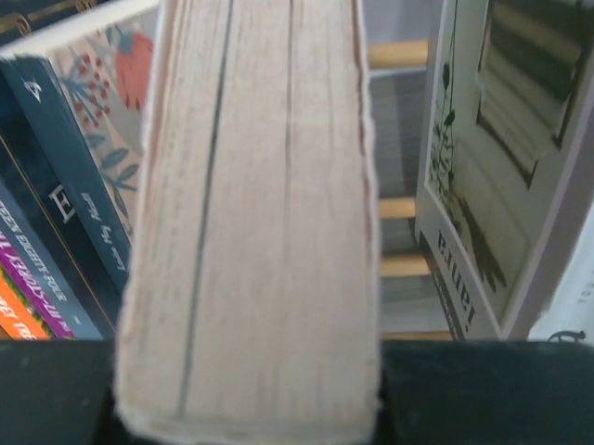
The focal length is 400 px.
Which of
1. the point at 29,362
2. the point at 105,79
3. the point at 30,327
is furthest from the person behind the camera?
the point at 30,327

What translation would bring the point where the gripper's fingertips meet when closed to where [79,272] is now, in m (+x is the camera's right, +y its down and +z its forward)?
(-0.078, 0.001, 0.012)

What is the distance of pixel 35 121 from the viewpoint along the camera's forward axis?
0.425 feet

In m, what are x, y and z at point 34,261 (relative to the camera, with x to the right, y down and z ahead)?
(-0.102, 0.015, 0.149)

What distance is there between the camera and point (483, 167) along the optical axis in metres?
0.194

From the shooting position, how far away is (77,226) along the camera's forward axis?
157mm

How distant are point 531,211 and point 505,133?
0.116 ft

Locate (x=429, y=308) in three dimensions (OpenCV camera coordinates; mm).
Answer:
(112, 73, 348)

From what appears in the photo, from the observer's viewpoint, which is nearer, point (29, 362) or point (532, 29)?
point (29, 362)

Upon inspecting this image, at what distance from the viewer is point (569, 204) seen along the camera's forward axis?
0.431ft

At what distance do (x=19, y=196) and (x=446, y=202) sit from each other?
221 millimetres

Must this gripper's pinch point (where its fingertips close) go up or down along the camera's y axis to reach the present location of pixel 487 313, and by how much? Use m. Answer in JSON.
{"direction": "down", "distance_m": 0.025}

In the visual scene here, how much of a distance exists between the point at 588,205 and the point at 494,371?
4.55 inches

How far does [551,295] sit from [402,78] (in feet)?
0.888

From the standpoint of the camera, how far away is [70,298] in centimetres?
16.3

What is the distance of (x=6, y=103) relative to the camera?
123 millimetres

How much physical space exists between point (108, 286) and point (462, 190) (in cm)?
18.6

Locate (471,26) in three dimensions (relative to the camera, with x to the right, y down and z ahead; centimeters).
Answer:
(7.9, -8.9, 18.8)

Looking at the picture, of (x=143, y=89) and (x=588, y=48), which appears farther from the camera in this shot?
(x=143, y=89)

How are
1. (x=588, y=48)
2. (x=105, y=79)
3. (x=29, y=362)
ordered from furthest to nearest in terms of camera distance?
(x=105, y=79) > (x=588, y=48) > (x=29, y=362)

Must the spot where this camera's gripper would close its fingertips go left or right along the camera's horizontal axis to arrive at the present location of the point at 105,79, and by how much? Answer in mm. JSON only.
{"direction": "left", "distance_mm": 54}

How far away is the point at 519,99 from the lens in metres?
0.154

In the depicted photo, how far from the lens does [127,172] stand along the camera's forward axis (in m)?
0.153

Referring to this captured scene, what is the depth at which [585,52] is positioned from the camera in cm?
11.6

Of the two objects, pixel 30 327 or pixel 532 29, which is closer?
pixel 532 29

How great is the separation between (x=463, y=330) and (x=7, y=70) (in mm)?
249

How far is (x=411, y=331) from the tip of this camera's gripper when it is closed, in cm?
23.8
